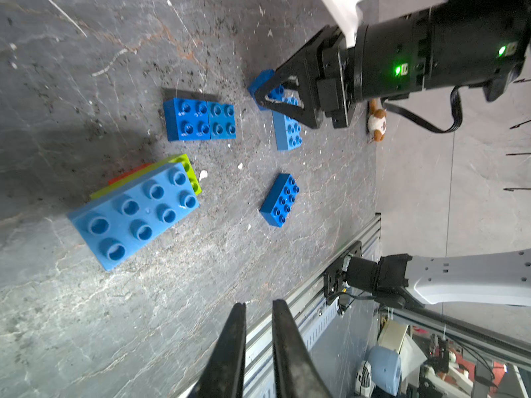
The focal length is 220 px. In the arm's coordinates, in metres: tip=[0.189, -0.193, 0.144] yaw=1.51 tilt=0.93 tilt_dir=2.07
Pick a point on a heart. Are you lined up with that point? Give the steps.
Heart: at (134, 207)
Going straight down, the gripper lands at: (138, 253)
Gap right in the picture ≈ -0.024 m
Gap up in the picture ≈ 0.041 m
Picture right, in the arm's axes = (cos(yaw), sin(yaw)) = (cos(1.51), sin(1.51)) = (0.061, 0.998)
Picture up, in the arm's axes = (-sin(yaw), cos(yaw)) = (-0.998, 0.061)
Move = gap right × picture right + gap up × picture up = -0.024 × (0.061, 0.998) + 0.041 × (-0.998, 0.061) = (-0.042, -0.021) m
Target = tip + move = (0.189, -0.193) + (-0.042, -0.021) = (0.147, -0.214) m
Distance to move = √((-0.042)² + (-0.021)²) = 0.047 m
Lined up (within 0.02 m)? 0.047 ≥ 0.02, so no
